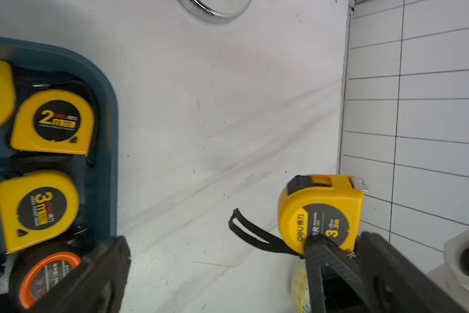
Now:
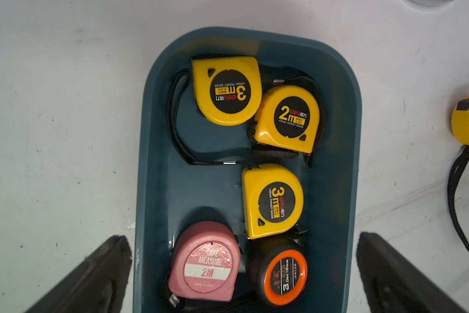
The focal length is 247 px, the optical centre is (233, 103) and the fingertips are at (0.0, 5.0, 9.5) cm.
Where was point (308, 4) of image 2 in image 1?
[87, 11]
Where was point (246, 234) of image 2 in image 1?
[5, 249]
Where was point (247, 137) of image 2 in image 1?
[5, 145]
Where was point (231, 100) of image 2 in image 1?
out of view
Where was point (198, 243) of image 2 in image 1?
out of view
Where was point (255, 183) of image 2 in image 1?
[11, 193]
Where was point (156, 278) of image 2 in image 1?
out of view
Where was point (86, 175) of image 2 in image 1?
out of view
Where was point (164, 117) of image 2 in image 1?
out of view
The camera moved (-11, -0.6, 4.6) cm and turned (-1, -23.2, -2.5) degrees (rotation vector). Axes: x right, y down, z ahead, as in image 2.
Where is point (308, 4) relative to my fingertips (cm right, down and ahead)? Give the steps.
Match in image 1: (87, 11)
Lens distortion: small
Corrected for the turn = (87, 11) rotated by (1, 23.2, 2.5) degrees = (204, 15)
Parallax in x = 204 - 308 = -104 px
Pixels from centre = 204 - 233 = -29 px
Depth = (focal length * move right - pixels from centre * move ahead) / parallax = (247 * (-11) - (-29) * 4.6) / (-104) = (-2717 - (-133.4)) / (-104) = -2583.6 / (-104) = 24.8 cm
Right of the camera ~ 7.5 cm
Down from the camera ~ -9.4 cm
From the fingertips = (right, down, depth) - fingertips = (7.5, -9.4, 24.8) - (0.0, 5.0, 9.5) = (7.5, -14.4, 15.3) cm
If I closed now, would that point be between the fingertips? no
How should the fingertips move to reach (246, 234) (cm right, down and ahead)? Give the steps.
Match in image 1: (5, 249)
Lens distortion: small
Corrected for the turn = (5, 249) rotated by (1, 23.2, 2.5) degrees = (142, 206)
Parallax in x = 142 - 246 = -104 px
Pixels from centre = 142 - 233 = -91 px
Depth = (focal length * move right - pixels from centre * move ahead) / parallax = (247 * (-11) - (-91) * 4.6) / (-104) = (-2717 - (-418.6)) / (-104) = -2298.4 / (-104) = 22.1 cm
Right of the camera ~ 1.1 cm
Down from the camera ~ 10.9 cm
From the fingertips = (right, down, depth) - fingertips = (1.1, 10.9, 22.1) - (0.0, 5.0, 9.5) = (1.1, 5.9, 12.6) cm
If I closed now, would that point be between the fingertips? no
